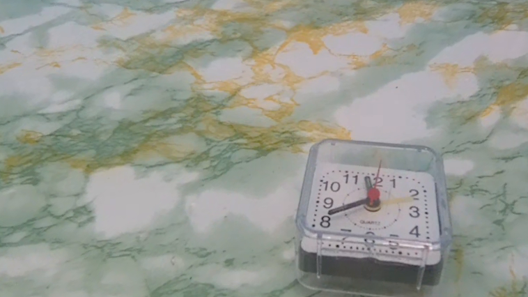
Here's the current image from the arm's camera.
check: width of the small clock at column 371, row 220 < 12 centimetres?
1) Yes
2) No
1) Yes
